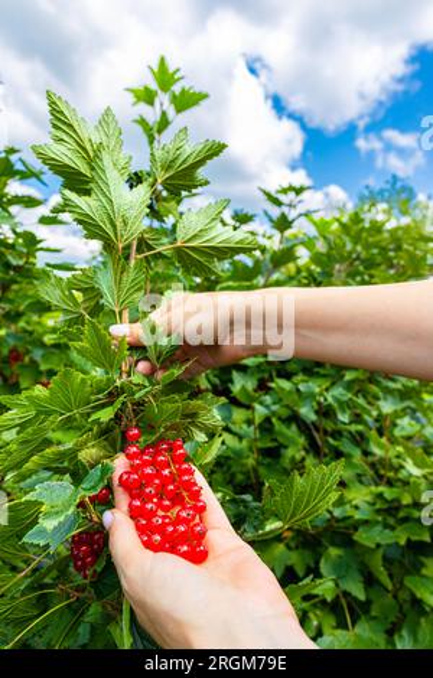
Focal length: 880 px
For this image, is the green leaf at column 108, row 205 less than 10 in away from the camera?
no
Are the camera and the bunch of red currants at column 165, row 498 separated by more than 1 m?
no
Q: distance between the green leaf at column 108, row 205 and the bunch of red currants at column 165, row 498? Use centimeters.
20.8
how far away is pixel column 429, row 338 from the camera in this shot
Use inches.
29.3
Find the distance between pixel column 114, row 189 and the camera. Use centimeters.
62.0
